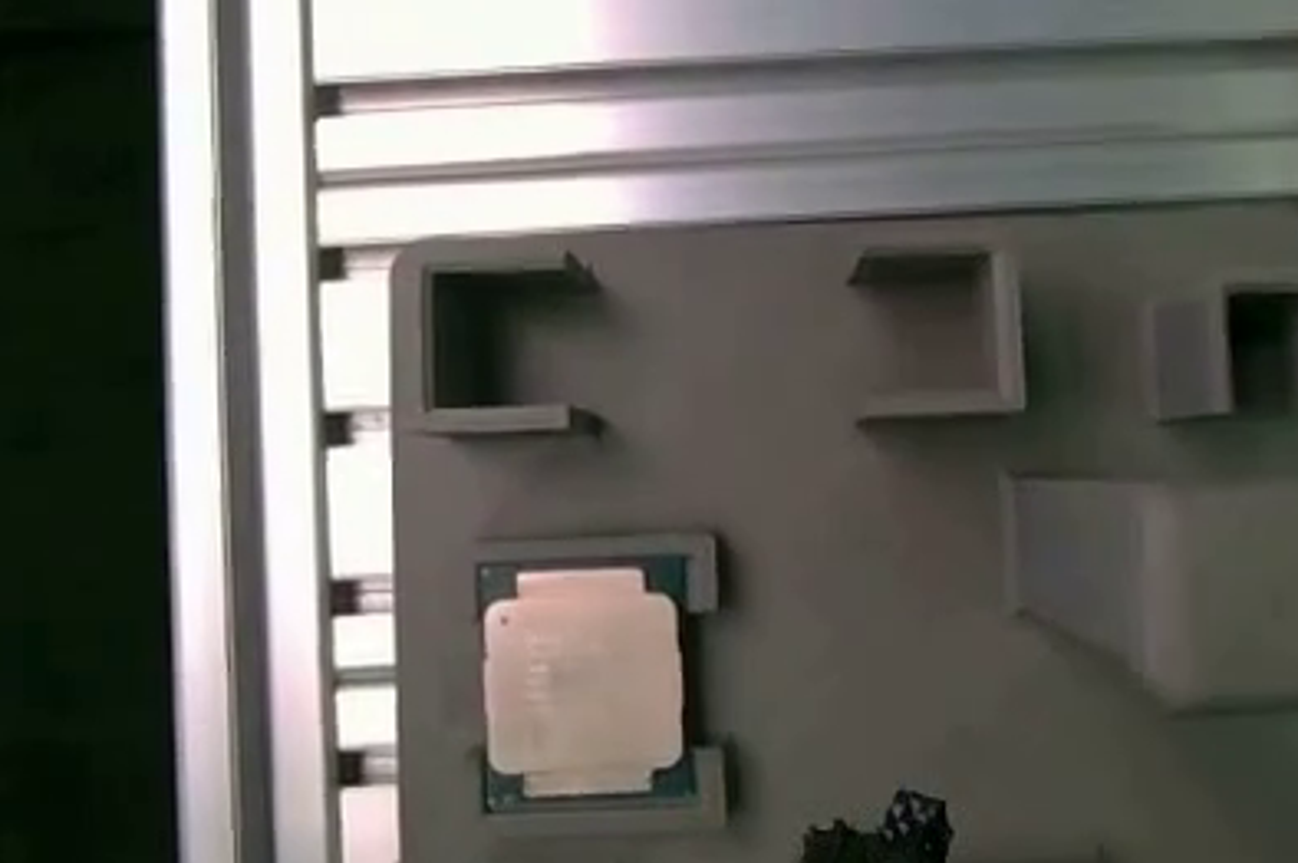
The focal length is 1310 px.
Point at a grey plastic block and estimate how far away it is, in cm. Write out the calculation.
Position in the image: (1223, 587)
Opposite edges: (1186, 709), (1188, 486)
Span in pixels = sqrt((1188 - 1186)^2 + (709 - 486)^2) = 223 px
True span: about 2.9 cm
Distance from the camera = focal length * true span / span in pixels = 1310 * 2.9 / 223 = 17.0 cm
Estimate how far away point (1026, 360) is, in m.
0.311
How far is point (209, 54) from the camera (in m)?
0.315
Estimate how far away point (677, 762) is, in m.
0.288
